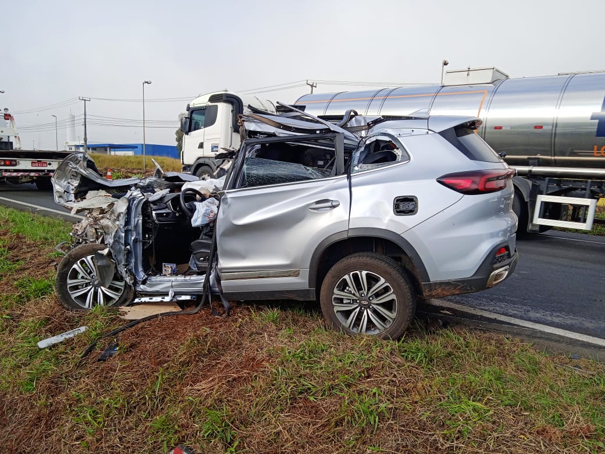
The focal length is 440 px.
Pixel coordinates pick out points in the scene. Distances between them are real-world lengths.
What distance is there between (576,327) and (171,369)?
3687 millimetres

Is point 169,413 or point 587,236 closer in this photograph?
point 169,413

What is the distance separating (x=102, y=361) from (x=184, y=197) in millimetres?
1985

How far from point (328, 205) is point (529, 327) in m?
2.28

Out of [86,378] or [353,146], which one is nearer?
[86,378]

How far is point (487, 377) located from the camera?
2.90 m

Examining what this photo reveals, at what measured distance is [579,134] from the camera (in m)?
8.41

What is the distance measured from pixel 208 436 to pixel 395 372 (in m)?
1.25

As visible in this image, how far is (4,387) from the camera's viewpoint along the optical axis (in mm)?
3170

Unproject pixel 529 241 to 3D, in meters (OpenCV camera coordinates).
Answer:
(4.56, 0.29, 8.82)

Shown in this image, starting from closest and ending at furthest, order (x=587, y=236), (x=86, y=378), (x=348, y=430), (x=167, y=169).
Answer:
(x=348, y=430) → (x=86, y=378) → (x=587, y=236) → (x=167, y=169)

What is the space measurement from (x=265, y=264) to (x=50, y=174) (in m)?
13.1

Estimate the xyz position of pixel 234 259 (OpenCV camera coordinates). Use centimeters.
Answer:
(-59, 28, 383)

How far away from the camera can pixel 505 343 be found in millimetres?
3588

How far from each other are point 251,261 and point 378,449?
6.27 ft

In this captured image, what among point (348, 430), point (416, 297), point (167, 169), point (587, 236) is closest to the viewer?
point (348, 430)

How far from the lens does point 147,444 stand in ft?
8.40

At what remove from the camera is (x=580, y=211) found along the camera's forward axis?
8586 mm

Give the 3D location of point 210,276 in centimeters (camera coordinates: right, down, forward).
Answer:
(-84, 45, 402)

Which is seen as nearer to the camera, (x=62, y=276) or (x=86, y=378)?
(x=86, y=378)

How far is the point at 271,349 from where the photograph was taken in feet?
10.7

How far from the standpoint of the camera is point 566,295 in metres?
5.14

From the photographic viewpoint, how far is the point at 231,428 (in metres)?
2.57
